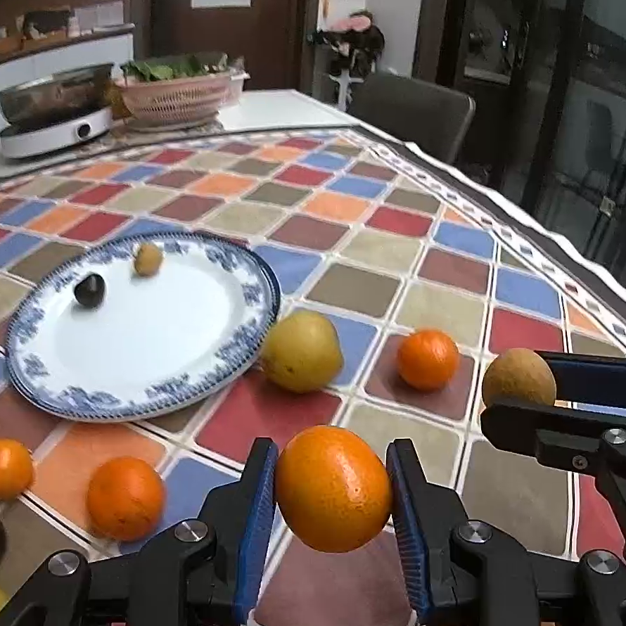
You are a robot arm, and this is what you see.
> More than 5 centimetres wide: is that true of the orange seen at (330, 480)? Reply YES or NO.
NO
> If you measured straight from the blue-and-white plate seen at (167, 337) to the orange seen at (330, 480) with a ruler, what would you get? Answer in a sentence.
The distance is about 22.8 centimetres.
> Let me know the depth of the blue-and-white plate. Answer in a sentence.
Its depth is about 29.1 centimetres.
